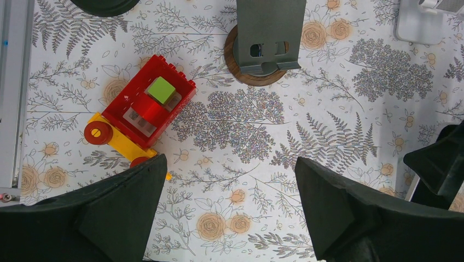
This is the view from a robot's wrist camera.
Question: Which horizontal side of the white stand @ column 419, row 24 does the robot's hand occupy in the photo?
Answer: left

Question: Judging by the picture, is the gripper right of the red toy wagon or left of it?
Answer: right

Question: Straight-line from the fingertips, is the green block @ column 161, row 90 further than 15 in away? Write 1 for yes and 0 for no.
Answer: 0

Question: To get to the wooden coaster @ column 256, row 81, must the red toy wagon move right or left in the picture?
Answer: right

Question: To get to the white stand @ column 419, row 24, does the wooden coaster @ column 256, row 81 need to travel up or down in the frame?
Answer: up

